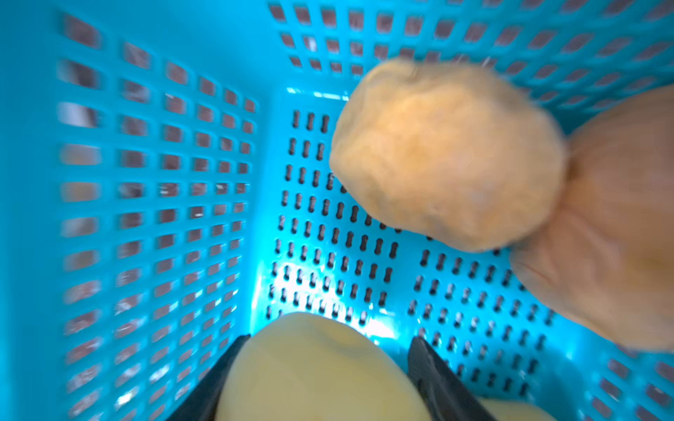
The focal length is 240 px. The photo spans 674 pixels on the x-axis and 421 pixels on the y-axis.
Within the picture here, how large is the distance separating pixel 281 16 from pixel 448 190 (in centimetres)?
9.0

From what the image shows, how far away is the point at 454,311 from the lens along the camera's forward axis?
14.0cm

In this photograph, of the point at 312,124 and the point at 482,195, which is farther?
the point at 312,124

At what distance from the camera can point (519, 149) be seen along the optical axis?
0.077 metres

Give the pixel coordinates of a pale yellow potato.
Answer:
(313, 372)

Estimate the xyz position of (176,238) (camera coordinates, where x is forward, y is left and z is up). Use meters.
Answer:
(0.109, 0.070, -0.011)

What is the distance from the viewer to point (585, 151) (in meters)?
0.086

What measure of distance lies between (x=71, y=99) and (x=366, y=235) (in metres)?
0.132

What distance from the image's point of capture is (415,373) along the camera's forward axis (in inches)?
3.53

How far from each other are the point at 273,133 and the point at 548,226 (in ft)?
0.457

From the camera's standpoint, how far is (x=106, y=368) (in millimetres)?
94

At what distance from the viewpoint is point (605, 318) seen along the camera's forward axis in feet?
0.273

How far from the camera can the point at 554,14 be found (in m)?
0.072

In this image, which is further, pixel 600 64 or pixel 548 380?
pixel 548 380

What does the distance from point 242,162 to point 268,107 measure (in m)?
0.034

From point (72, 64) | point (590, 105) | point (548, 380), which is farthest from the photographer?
point (548, 380)

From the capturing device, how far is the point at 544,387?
0.135 metres

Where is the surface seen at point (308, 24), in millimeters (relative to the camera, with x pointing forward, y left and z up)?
(95, 9, 70)
